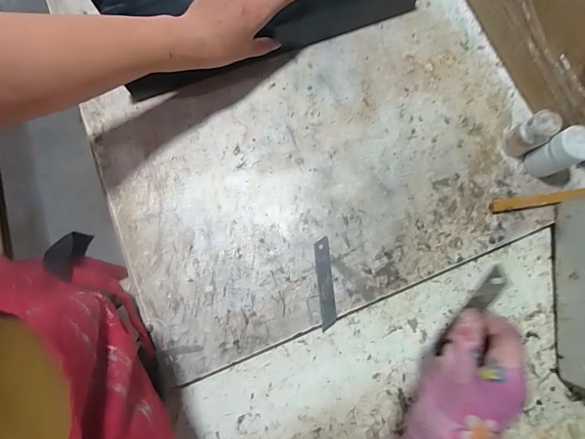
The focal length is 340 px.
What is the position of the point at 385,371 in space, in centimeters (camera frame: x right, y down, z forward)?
(10.7, 17.5, 38.9)

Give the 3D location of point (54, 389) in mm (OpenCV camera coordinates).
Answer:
(-125, 89, 178)

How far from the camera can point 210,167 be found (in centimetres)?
42.4

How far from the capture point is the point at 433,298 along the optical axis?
0.406 metres

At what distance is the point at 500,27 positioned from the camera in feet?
1.423

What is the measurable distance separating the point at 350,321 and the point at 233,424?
0.174m

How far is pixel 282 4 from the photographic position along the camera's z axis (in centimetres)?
36.4

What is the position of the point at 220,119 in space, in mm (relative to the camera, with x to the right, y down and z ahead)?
(-94, -130, 439)

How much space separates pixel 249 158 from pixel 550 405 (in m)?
0.454

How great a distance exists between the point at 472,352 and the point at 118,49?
0.386 meters

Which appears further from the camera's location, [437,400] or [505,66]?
[505,66]

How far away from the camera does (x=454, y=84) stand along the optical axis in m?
0.444

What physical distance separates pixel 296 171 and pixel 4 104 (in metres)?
0.280

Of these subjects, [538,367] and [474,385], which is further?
[538,367]

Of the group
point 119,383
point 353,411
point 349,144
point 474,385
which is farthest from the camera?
point 349,144

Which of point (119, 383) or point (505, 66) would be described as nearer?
point (119, 383)

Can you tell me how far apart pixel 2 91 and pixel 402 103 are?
1.341 feet

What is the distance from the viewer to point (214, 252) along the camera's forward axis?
0.401 m

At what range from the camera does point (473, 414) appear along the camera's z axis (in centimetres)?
23.2

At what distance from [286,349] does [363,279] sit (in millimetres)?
121

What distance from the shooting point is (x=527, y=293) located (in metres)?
0.407

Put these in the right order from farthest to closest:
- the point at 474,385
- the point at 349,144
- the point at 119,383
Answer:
the point at 349,144
the point at 474,385
the point at 119,383

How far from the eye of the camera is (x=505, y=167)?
422 millimetres
